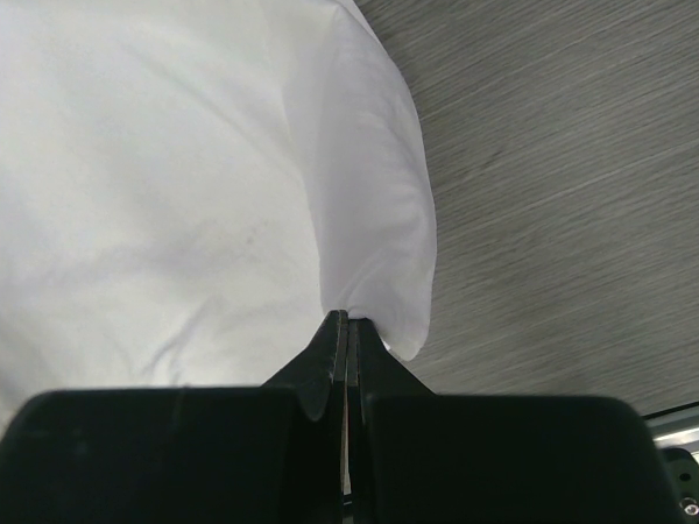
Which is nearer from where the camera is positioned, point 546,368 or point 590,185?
point 590,185

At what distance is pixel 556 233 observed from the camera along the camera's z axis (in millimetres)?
253

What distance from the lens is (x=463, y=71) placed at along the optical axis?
9.25 inches

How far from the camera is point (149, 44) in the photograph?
0.255 m

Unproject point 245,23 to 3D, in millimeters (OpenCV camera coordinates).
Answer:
(-56, -127, 244)

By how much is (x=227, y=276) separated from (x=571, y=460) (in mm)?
278

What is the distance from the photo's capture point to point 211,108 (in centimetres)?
26.1

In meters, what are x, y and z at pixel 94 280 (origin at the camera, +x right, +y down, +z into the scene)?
(-0.173, 0.012, 0.310)

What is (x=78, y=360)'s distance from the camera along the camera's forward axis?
33.5 cm

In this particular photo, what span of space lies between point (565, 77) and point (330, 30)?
0.121m

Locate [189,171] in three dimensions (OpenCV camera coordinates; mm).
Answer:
(-96, -54, 275)

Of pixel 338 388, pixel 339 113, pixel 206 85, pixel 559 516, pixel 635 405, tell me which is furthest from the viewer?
pixel 635 405

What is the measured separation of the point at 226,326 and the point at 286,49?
17.5 centimetres

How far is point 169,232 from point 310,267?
0.305ft

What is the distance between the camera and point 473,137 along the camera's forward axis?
24.4cm

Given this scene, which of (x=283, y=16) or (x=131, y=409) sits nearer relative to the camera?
(x=131, y=409)

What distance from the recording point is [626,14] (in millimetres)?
215

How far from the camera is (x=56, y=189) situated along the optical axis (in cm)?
29.3

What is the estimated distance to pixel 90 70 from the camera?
26.5 cm

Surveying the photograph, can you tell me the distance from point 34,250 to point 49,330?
60 mm

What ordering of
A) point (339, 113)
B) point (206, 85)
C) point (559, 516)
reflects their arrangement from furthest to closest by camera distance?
point (206, 85) > point (339, 113) > point (559, 516)

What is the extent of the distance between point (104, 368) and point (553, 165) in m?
0.329
